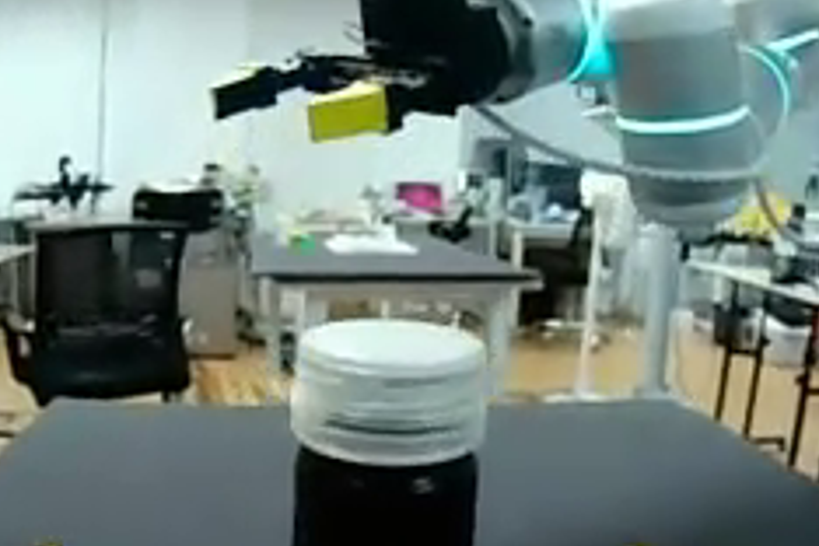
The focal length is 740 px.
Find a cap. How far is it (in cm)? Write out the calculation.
Location: (390, 393)
Opposite edges: (292, 392), (484, 392)
Size in pixels = 484 - 292 = 192 px
Real size ≈ 3.9 cm
Depth = focal length × real size / size in pixels = 740 × 3.9 / 192 = 15.0 cm
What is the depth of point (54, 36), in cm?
429.7
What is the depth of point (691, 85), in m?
0.454
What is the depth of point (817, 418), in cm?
286.2
